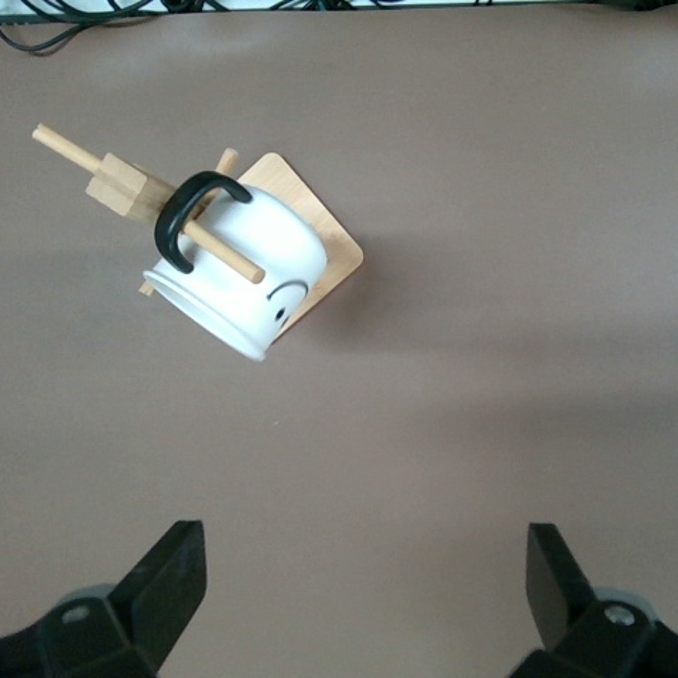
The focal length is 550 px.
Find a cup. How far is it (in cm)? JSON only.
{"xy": [242, 311], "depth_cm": 33.7}
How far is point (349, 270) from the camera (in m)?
0.618
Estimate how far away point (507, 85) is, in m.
0.613
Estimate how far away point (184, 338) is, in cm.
63.4
